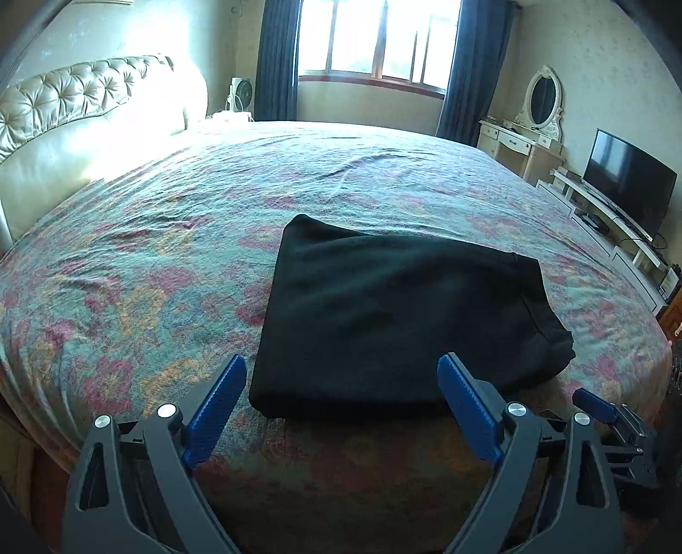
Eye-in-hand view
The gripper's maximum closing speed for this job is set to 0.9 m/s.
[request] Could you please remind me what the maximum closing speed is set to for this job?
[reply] It is 0.9 m/s.
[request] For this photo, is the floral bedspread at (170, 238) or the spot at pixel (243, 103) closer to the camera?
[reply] Should be the floral bedspread at (170, 238).
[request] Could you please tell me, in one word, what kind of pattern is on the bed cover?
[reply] Floral
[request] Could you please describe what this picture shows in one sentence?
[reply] It shows a bedroom where dark gripper jaws with blue pads are near a folded black fabric item on a large bed, with a window, dark blue curtains and a television beyond.
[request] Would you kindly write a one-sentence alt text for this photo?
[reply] A folded black cloth item lies on a patterned bed in front of a gripper with blue pads.
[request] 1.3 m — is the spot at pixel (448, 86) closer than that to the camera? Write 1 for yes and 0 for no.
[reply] 0
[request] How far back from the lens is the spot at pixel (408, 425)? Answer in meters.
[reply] The camera is 0.18 m from the spot at pixel (408, 425).
